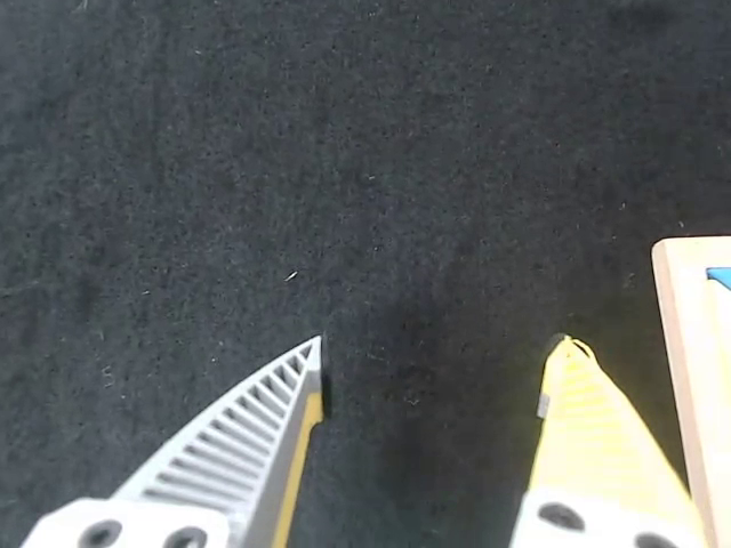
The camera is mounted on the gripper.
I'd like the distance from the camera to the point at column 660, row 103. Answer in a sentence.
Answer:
The point at column 660, row 103 sits 17.1 cm from the camera.
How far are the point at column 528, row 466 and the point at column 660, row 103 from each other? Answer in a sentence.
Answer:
The point at column 660, row 103 lies at a distance from the point at column 528, row 466 of about 12.4 cm.
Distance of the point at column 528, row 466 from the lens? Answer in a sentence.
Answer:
From where the picture was taken, the point at column 528, row 466 is about 14.8 cm away.
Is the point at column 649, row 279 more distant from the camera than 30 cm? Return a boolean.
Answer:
false
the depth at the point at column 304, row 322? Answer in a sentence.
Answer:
Judging by eye, the point at column 304, row 322 is 16.4 cm from the camera.
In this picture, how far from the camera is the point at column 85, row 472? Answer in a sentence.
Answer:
Looking through the camera, the point at column 85, row 472 is about 15.9 cm away.
